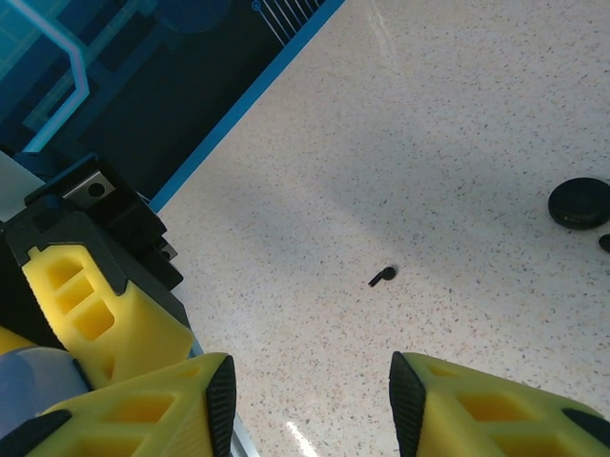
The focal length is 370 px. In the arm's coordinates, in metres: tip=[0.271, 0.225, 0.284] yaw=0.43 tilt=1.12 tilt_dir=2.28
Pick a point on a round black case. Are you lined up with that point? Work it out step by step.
Round black case: pixel (580, 202)
Going straight down, the gripper lands at: (485, 442)
Gap right in the image ≈ 0.124 m
Gap up in the image ≈ 0.175 m
Image right, in the arm's axes = (cos(yaw), sin(yaw)) = (cos(0.43), sin(0.43)) = (0.909, 0.417)
Image up, in the arm's axes = (-sin(yaw), cos(yaw)) = (-0.417, 0.909)
Move = gap right × image right + gap up × image up = 0.124 × (0.909, 0.417) + 0.175 × (-0.417, 0.909) = (0.040, 0.211) m
New position = tip + move = (0.271, 0.225) + (0.040, 0.211) = (0.311, 0.436) m
Length of the move = √(0.040² + 0.211²) = 0.215 m
Lined up (within 0.02 m)? 0.215 ≥ 0.02, so no
